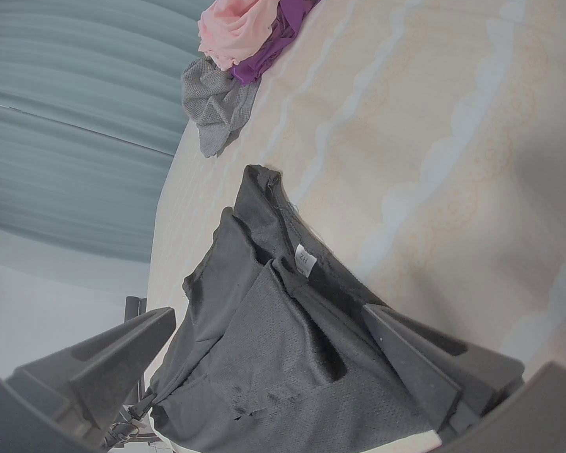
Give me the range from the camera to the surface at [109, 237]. 181.7 centimeters.
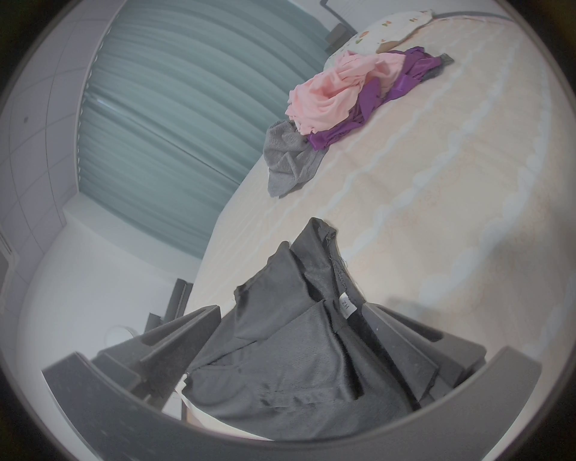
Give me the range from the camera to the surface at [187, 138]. 123.8 centimeters.
